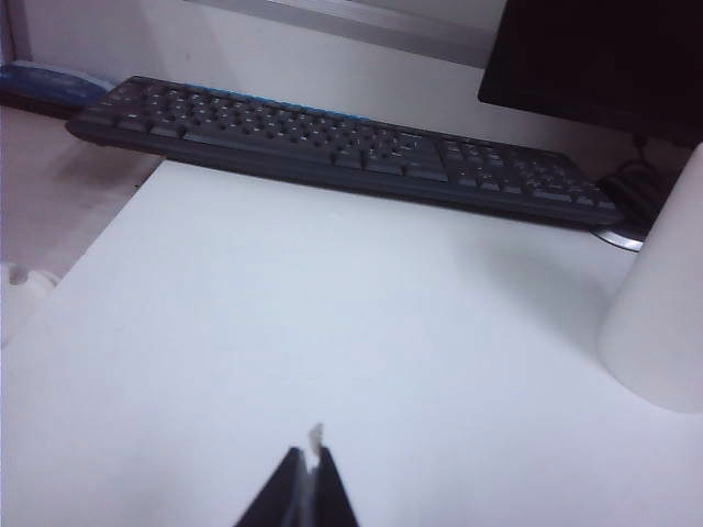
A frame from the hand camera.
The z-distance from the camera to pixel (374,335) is 0.262 meters.
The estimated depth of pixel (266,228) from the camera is 0.326 meters.
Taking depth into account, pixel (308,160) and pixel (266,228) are 0.074 meters apart.
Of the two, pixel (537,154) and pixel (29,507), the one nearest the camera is pixel (29,507).
